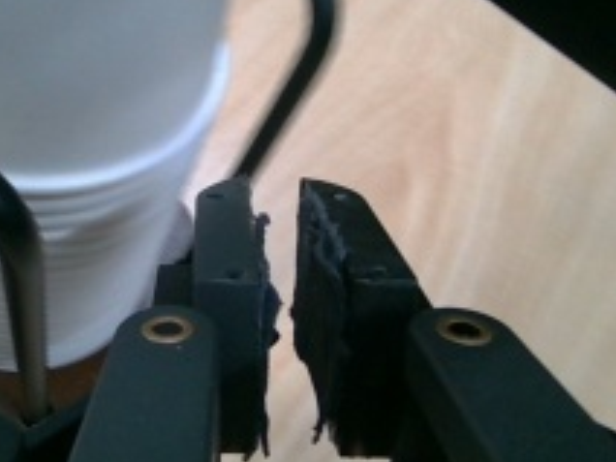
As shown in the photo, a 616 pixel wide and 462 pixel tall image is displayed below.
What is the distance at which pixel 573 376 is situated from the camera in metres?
0.261

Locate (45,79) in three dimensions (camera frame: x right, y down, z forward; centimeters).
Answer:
(-3.6, -2.1, 8.2)

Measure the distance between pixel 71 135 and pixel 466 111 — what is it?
257mm

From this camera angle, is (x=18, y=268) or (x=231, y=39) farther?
(x=231, y=39)

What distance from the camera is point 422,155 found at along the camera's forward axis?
29.4 cm

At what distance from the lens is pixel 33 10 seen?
0.239 feet

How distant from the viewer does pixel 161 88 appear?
0.313ft

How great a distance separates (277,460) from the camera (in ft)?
0.650

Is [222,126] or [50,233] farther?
[222,126]

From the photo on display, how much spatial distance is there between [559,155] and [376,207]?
0.116 m

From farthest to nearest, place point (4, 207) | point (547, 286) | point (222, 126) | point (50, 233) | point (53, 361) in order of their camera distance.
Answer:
point (547, 286)
point (222, 126)
point (53, 361)
point (50, 233)
point (4, 207)

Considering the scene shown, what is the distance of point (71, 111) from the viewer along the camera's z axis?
0.290 ft

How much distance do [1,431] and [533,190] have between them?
288 millimetres

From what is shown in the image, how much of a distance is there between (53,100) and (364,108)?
0.728ft

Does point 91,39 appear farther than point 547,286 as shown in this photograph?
No

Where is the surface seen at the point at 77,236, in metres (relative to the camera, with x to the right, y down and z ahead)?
(-0.043, 0.001, 0.111)

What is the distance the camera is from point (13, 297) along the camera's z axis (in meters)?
0.095

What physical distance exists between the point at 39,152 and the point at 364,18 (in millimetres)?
266

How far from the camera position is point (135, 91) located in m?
0.092

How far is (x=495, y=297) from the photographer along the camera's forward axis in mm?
266

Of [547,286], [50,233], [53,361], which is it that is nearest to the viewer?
[50,233]

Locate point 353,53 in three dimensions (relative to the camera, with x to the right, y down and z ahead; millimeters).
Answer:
(21, -86, 313)

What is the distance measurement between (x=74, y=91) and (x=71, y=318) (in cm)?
7.6
